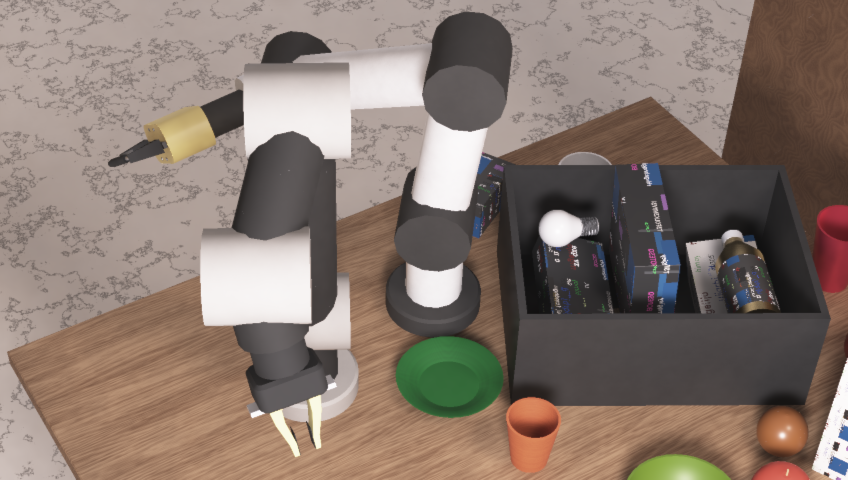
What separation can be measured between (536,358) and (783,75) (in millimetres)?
854

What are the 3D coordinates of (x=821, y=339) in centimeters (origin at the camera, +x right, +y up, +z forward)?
(51.6, -12.9, 201.0)

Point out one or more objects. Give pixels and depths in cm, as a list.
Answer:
- ball (782, 431): 199.1 cm

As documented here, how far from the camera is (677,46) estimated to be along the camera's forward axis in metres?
4.12

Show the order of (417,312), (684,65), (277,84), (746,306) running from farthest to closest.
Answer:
(684,65) > (417,312) > (746,306) > (277,84)

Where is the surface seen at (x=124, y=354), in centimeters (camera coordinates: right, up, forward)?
(-41.3, -15.8, 213.3)

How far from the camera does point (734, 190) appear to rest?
2.22 metres

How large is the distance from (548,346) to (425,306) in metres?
0.23

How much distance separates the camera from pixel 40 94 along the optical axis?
3.90 meters

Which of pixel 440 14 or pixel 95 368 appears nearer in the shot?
pixel 95 368

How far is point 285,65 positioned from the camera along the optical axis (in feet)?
5.25

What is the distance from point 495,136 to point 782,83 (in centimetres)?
129.1

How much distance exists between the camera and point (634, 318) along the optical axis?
6.478 ft

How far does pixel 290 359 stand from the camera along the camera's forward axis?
160.1 centimetres

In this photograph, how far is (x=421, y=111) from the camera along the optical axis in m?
3.89

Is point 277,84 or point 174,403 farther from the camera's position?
point 174,403

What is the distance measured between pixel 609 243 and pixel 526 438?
1.375 ft

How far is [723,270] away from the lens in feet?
6.89
